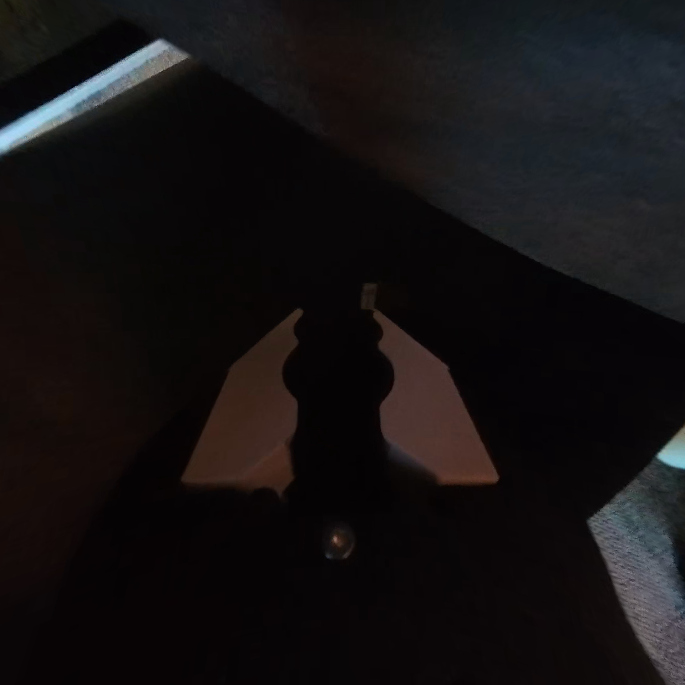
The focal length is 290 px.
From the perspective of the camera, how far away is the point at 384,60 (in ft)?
0.293

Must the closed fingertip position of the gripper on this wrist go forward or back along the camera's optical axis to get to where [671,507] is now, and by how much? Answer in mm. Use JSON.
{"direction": "forward", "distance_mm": 334}

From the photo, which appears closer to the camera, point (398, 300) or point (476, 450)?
point (476, 450)

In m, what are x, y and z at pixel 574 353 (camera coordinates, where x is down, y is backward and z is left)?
(0.006, -0.147, -0.119)

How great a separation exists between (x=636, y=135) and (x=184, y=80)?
0.205 meters

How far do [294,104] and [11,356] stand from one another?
0.560ft

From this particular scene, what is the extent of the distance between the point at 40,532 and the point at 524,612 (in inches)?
7.37

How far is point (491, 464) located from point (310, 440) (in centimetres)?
8.9

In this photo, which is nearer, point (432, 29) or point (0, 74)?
point (432, 29)

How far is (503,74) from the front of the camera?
0.281 feet

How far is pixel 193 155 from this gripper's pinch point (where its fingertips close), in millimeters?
116

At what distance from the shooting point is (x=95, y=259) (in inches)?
5.71

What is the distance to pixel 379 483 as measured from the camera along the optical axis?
132 mm

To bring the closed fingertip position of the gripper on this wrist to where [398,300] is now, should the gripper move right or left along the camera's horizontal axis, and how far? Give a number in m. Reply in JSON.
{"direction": "right", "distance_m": 0.030}

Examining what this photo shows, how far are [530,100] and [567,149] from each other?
2.0 cm

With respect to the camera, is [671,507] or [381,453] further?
[671,507]

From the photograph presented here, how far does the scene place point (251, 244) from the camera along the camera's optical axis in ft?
0.493

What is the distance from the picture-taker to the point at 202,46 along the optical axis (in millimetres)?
94

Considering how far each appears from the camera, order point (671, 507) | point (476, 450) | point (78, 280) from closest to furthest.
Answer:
point (476, 450) < point (78, 280) < point (671, 507)

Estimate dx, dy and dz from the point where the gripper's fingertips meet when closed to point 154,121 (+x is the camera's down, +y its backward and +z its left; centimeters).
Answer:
(-10.4, -0.3, 10.0)

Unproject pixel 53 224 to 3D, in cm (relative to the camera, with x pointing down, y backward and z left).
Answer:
(-6.0, -14.6, 14.7)

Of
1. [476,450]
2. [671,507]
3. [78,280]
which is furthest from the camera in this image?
[671,507]

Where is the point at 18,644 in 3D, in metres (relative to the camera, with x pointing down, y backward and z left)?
(0.127, -0.121, 0.137)

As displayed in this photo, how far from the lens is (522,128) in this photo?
93 mm

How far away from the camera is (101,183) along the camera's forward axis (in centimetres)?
15.0

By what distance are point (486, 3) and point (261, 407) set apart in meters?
0.125

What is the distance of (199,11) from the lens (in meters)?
0.086
